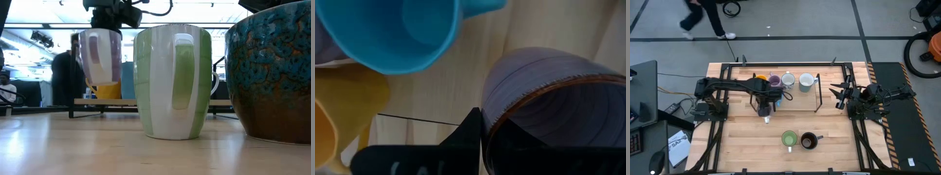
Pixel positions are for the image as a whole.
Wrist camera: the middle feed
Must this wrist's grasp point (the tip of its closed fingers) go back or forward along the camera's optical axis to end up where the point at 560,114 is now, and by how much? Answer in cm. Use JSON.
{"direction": "forward", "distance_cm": 2.5}

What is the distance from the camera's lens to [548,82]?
2.81 inches

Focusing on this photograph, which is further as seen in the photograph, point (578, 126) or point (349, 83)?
point (349, 83)

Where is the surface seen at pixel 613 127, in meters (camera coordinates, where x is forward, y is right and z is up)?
(0.106, 0.096, -0.027)

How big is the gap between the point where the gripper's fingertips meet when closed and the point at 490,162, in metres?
0.033

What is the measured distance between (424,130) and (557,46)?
25.6cm

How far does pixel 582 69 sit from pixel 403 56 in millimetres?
118

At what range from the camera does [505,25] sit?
0.722 ft

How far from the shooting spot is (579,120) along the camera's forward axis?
0.405 feet

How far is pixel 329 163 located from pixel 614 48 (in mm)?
360

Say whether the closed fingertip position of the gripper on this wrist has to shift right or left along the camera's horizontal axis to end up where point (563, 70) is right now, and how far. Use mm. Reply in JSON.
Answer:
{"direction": "right", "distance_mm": 35}

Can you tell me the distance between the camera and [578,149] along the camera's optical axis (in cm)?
3.5

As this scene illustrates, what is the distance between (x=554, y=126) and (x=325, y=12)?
0.591 feet

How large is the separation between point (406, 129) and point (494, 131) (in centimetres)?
24.6

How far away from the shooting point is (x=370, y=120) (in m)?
0.177

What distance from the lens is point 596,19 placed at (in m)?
0.215

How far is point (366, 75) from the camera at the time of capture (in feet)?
0.572

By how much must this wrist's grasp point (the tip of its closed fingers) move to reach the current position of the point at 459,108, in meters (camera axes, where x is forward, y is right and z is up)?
(0.106, -0.026, -0.007)

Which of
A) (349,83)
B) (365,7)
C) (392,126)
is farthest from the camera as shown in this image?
(392,126)

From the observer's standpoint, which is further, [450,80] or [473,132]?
[450,80]

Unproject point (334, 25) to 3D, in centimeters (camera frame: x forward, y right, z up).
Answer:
(9.8, -8.6, 4.0)

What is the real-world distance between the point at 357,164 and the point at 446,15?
173mm

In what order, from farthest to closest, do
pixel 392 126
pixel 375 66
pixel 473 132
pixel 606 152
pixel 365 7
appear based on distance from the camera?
pixel 392 126 > pixel 365 7 > pixel 375 66 > pixel 473 132 > pixel 606 152

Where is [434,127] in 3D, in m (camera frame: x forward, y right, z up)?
(0.275, -0.065, -0.068)

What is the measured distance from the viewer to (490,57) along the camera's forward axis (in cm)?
23.6

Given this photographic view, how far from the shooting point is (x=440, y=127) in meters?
0.275

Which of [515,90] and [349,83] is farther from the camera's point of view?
[349,83]
